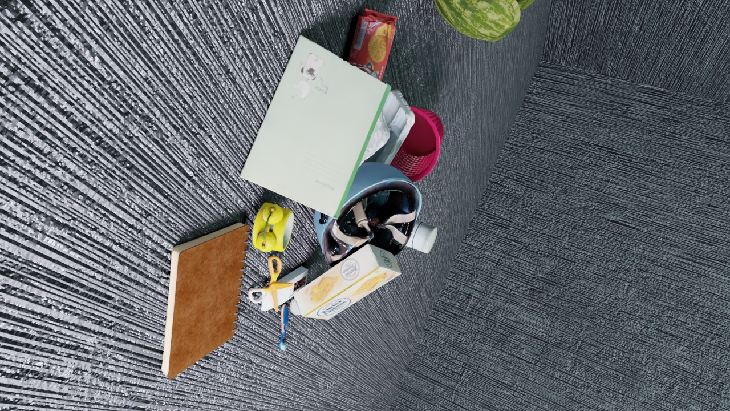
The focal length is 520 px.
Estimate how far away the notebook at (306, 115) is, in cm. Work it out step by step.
Opposite edges: (346, 61), (287, 198)
Real span parallel to the image plane ≈ 24.9 cm
Span in the image = √((346 - 287)² + (198 - 61)²) = 149 px
Depth = focal length × real span / span in the image = 520 × 24.9 / 149 = 86.9 cm
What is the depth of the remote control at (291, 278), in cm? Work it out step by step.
Opposite edges: (262, 310), (306, 268)
Real span parallel to the image plane ≈ 12.9 cm
Span in the image = √((306 - 262)² + (310 - 268)²) = 61 px
Depth = focal length × real span / span in the image = 520 × 12.9 / 61 = 110.0 cm
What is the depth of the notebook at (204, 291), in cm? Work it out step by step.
Opposite edges: (245, 225), (168, 378)
Real span parallel to the image plane ≈ 27.8 cm
Span in the image = √((245 - 168)² + (378 - 225)²) = 171 px
Depth = focal length × real span / span in the image = 520 × 27.8 / 171 = 84.5 cm
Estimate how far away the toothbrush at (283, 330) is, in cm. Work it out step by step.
Opposite edges: (284, 303), (282, 351)
Real span parallel to the image plane ≈ 10.6 cm
Span in the image = √((284 - 282)² + (351 - 303)²) = 48 px
Depth = focal length × real span / span in the image = 520 × 10.6 / 48 = 114.8 cm
